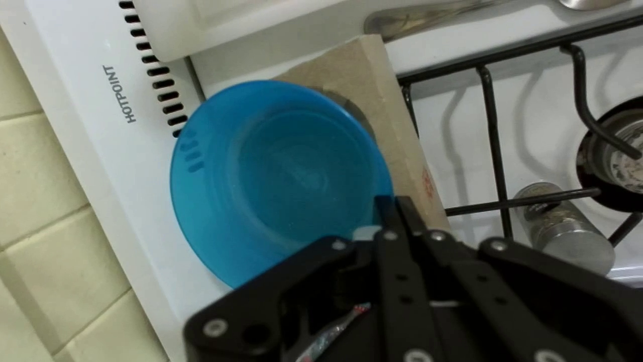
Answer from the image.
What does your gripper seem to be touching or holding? It seems to be at the blue bowl's rim.
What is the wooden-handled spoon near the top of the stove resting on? The spoon's handle is metal, not wooden.
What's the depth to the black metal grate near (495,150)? About 285 millimetres.
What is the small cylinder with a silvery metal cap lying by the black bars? It looks like a small shaker or jar lying on its side.
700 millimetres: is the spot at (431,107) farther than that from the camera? No.
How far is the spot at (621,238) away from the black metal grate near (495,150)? About 113 millimetres.
